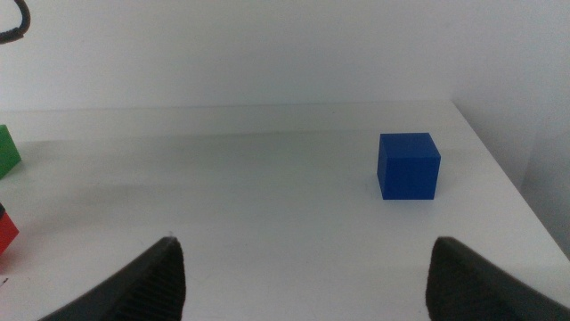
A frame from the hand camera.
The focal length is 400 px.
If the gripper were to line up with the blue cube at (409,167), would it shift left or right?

Right

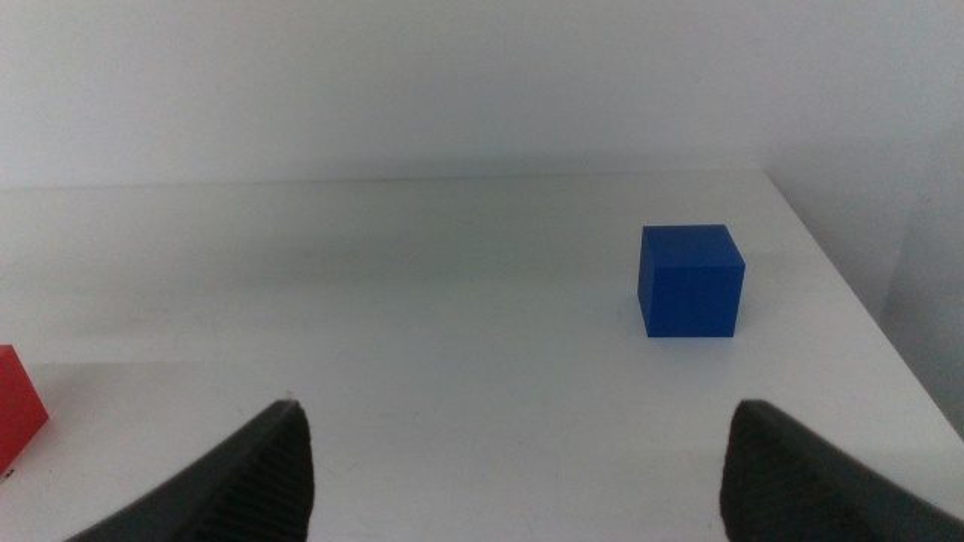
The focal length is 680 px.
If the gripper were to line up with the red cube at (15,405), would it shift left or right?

Left

